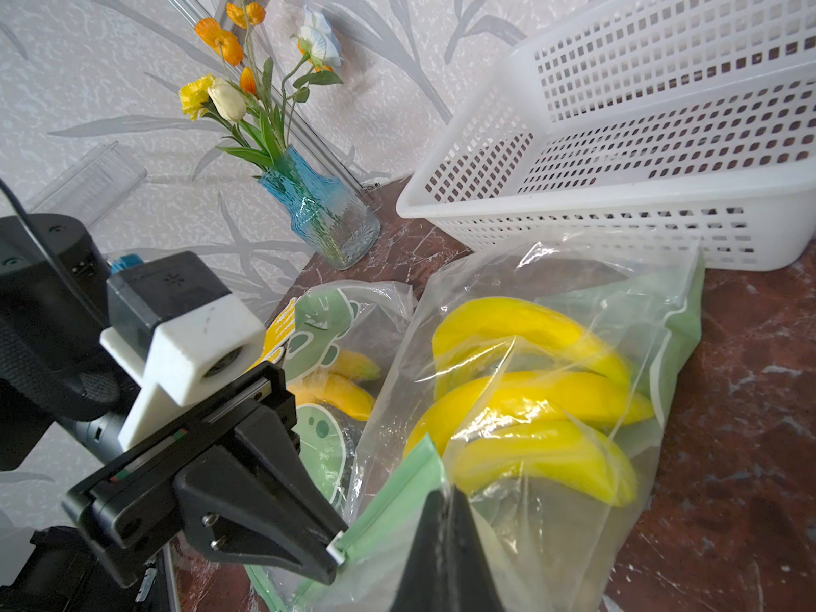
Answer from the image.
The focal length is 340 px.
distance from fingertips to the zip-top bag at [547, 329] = 15 centimetres
